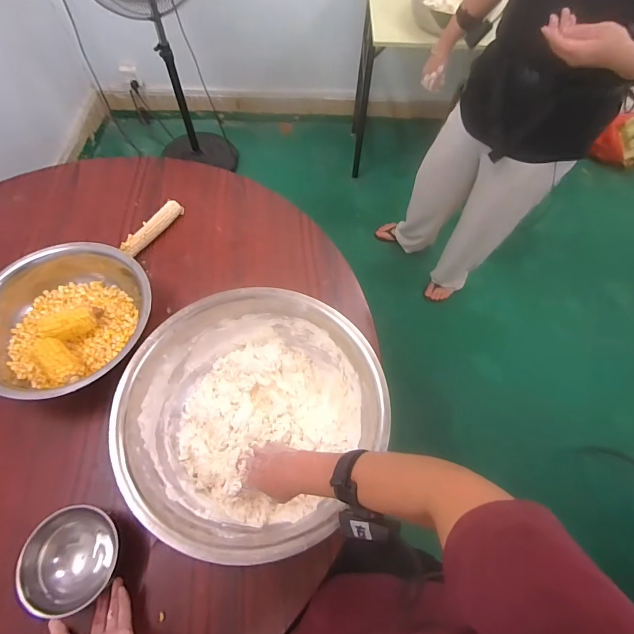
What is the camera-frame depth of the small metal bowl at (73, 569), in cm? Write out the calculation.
Edge pixels: (66, 506), (66, 617)
Physical span across the view: about 16.4 cm
Apparent span = 617 - 506 = 111 px
Focal length: about 390 px
Depth = focal length * physical span / apparent span = 390 * 16.4 / 111 = 57.6 cm
